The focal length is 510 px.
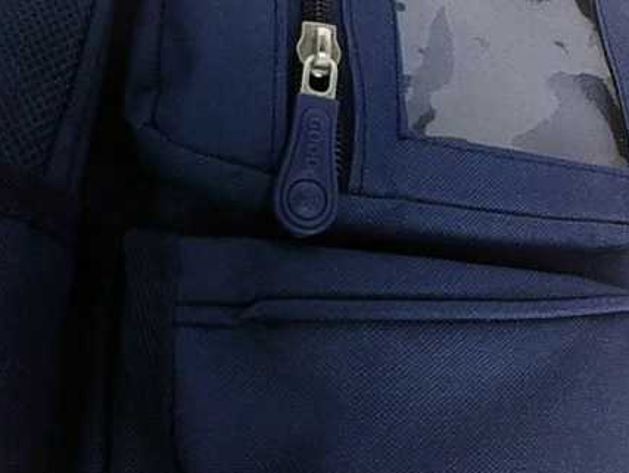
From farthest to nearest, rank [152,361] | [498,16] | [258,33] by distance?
[498,16] → [258,33] → [152,361]

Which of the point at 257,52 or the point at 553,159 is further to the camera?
the point at 553,159

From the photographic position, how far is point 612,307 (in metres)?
0.121

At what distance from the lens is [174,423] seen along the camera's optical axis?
8.5 cm

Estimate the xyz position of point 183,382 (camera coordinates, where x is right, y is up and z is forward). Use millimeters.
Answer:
(-24, -26, 87)

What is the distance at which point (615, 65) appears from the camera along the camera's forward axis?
0.472 feet

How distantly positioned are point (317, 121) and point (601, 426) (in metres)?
0.104

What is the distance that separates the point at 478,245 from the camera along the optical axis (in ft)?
0.386

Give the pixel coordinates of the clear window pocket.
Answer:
(500, 39)

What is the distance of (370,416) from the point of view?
9.6cm

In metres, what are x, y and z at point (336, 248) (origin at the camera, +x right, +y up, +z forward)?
(0.005, -0.002, 0.106)

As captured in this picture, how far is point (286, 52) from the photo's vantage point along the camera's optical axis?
0.108m

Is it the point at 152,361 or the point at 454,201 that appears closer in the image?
the point at 152,361

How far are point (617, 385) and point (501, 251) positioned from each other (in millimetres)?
51

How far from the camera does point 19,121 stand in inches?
3.01

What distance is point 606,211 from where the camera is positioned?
0.130m

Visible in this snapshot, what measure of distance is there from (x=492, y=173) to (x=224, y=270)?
7.0 cm
